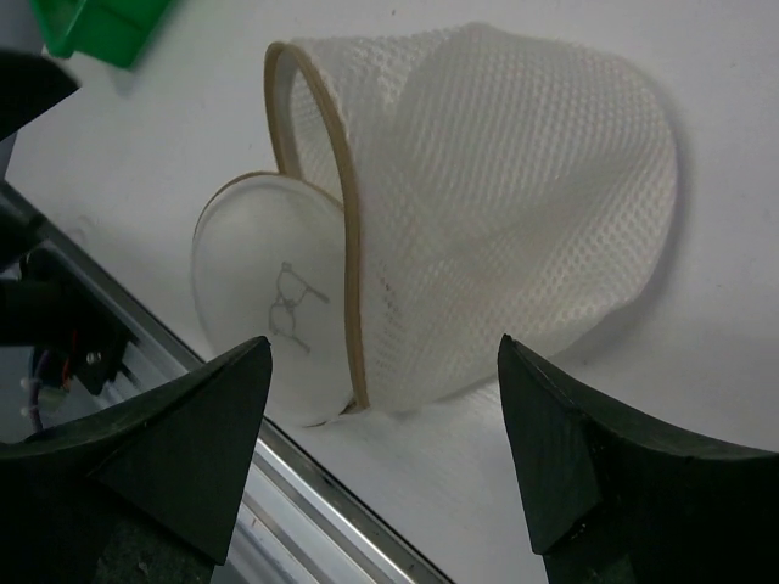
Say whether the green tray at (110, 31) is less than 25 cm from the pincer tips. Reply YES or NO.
NO

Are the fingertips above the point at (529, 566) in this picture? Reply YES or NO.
YES

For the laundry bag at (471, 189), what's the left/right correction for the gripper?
3.2 cm right

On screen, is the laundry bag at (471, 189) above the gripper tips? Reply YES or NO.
YES

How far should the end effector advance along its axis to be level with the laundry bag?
6.2 cm

